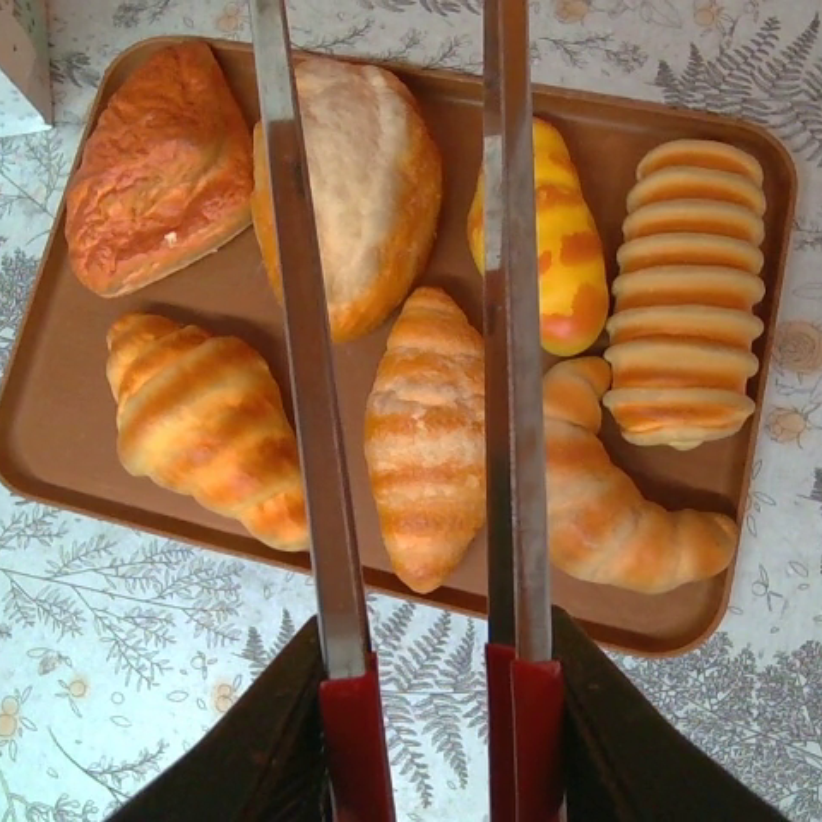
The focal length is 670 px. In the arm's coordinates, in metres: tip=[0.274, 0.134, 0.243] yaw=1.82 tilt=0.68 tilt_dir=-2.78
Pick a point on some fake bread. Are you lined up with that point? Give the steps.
Fake bread: at (422, 437)
Where the gripper would land if lowered straight down: (477, 580)
Error right in the picture ~ -0.020 m
Error up in the picture ~ 0.062 m
Picture right, in the arm's axes = (cos(yaw), sin(yaw)) = (cos(1.82), sin(1.82)) = (-0.247, 0.969)
Picture up, in the arm's axes = (-sin(yaw), cos(yaw)) = (-0.969, -0.247)
Move = error right * picture right + error up * picture up = -0.020 * (-0.247, 0.969) + 0.062 * (-0.969, -0.247) = (-0.055, -0.035) m
Target = tip + move = (0.274, 0.134) + (-0.055, -0.035) = (0.219, 0.099) m
Distance to move = sqrt((-0.055)**2 + (-0.035)**2) = 0.065 m
Lined up (within 0.02 m)? 0.065 >= 0.02, so no
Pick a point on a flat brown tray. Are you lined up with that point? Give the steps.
Flat brown tray: at (43, 428)
Where the gripper would land if lowered straight down: (477, 580)
Error right in the picture ~ -0.229 m
Error up in the picture ~ 0.081 m
Picture right, in the arm's axes = (cos(yaw), sin(yaw)) = (cos(1.82), sin(1.82)) = (-0.247, 0.969)
Picture up, in the arm's axes = (-sin(yaw), cos(yaw)) = (-0.969, -0.247)
Move = error right * picture right + error up * picture up = -0.229 * (-0.247, 0.969) + 0.081 * (-0.969, -0.247) = (-0.022, -0.242) m
Target = tip + move = (0.274, 0.134) + (-0.022, -0.242) = (0.252, -0.108) m
Distance to move = sqrt((-0.022)**2 + (-0.242)**2) = 0.243 m
Lined up (within 0.02 m)? 0.243 >= 0.02, so no
